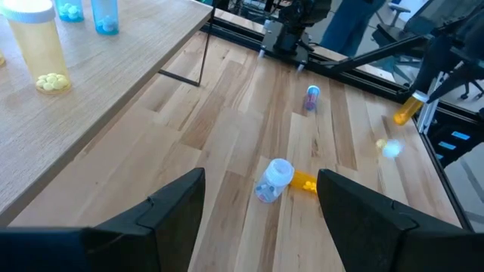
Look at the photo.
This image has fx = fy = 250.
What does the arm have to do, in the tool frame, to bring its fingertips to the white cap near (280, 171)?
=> right 0.035 m, down 0.089 m and forward 0.180 m
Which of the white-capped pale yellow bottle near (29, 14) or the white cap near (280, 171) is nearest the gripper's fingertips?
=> white-capped pale yellow bottle
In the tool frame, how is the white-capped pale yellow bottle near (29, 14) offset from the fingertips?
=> left 0.139 m, up 0.075 m and forward 0.065 m
